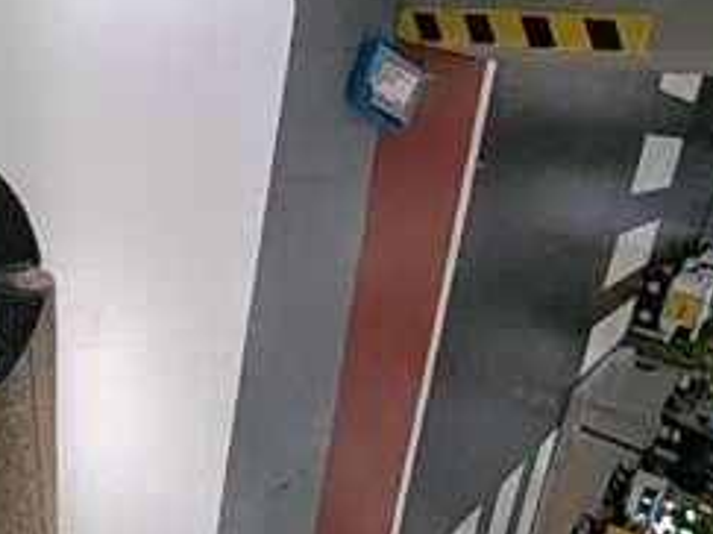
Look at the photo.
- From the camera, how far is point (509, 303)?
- 427.6 cm
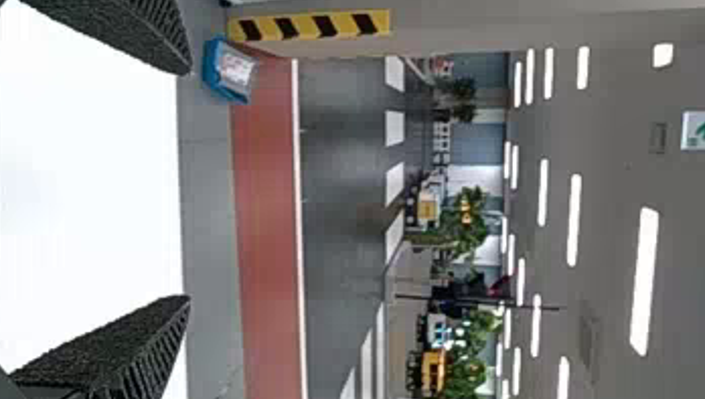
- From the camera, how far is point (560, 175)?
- 698.2 cm
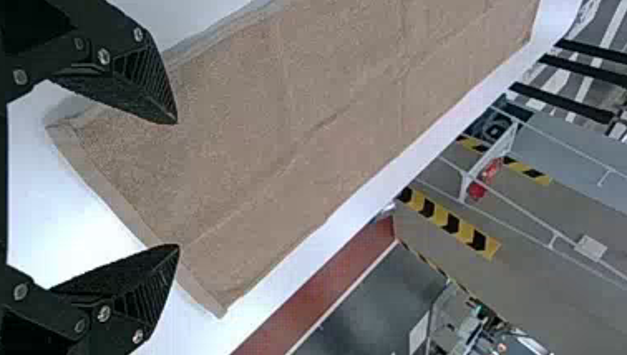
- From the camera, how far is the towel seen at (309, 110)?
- 41.4 cm
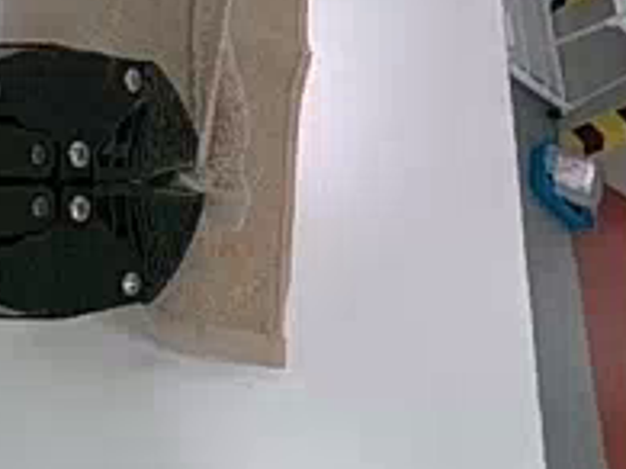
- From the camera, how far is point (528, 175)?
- 226.0 cm
